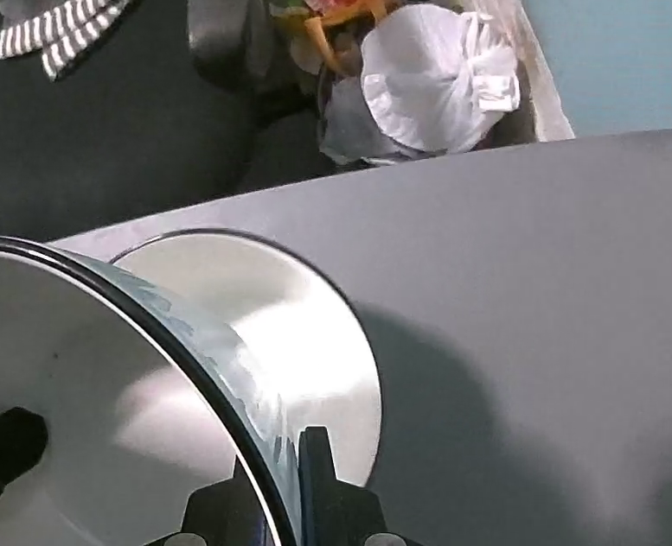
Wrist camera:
| the black office chair seen at 91,141 camera distance | 0.518 m |
| camera depth of the grey table seen at 601,314 | 0.215 m |
| closest to lens, the tied white bag seen at 428,89 or point 42,366 | Point 42,366 |
| range to point 454,248 | 0.229 m |
| nearer to lens (point 410,228 / point 368,145) | Point 410,228 |
| deeper object, point 562,422 vs point 71,246 | Point 71,246 |
| point 48,353 depth (from camera) | 0.137 m |
